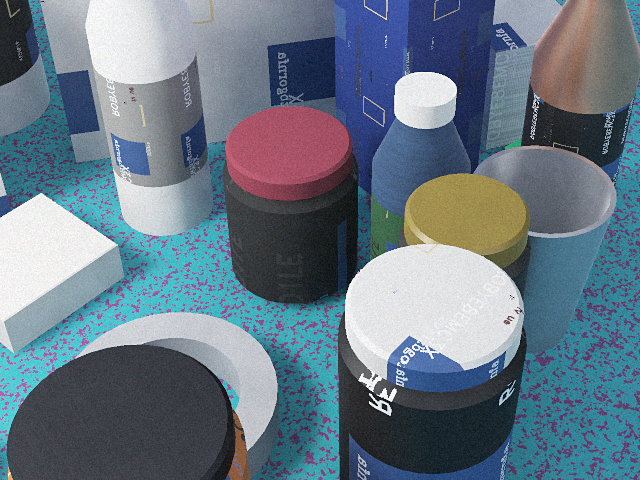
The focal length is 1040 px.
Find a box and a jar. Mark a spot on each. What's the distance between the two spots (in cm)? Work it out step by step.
Box: pixel (49, 268), depth ≈ 60.2 cm
Jar: pixel (429, 367), depth ≈ 38.3 cm
Offset in the image plane ≈ 19.8 cm
Depth offset = 60.2 − 38.3 = 21.9 cm
Straight-line distance = √(offset in the image plane² + depth offset²) = √(19.8² + 21.9²) = 29.5 cm
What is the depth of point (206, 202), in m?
0.668
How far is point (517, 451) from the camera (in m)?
0.536
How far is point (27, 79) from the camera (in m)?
0.736
